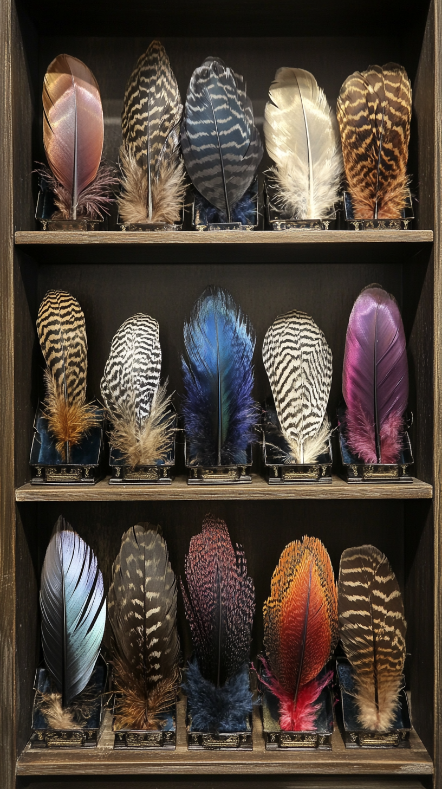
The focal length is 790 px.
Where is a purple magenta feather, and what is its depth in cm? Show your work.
Location: (376, 378)
Opposite edges: (376, 285), (376, 461)
Apparent size = 461 - 285 = 176 px
Actual size: about 15.0 cm
Distance = focal length * actual size / apparent size = 790 * 15.0 / 176 = 67.3 cm
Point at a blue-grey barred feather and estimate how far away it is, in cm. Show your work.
Location: (70, 610)
Opposite edges: (60, 516), (69, 702)
Apparent size = sqrt((69 - 60)^2 + (702 - 516)^2) = 186 px
Actual size: about 15.8 cm
Distance = focal length * actual size / apparent size = 790 * 15.8 / 186 = 67.1 cm
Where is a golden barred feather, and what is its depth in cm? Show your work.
Location: (372, 633)
Opposite edges: (363, 545), (382, 730)
Apparent size = sqrt((382 - 363)^2 + (730 - 545)^2) = 186 px
Actual size: about 15.7 cm
Distance = focal length * actual size / apparent size = 790 * 15.7 / 186 = 66.7 cm
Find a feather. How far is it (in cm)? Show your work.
Location: (143, 629)
Opposite edges: (142, 523), (145, 728)
Apparent size = sqrt((145 - 142)^2 + (728 - 523)^2) = 205 px
Actual size: about 17.2 cm
Distance = focal length * actual size / apparent size = 790 * 17.2 / 205 = 66.3 cm
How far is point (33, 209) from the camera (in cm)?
69.3
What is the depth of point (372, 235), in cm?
65.2
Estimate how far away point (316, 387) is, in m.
0.68
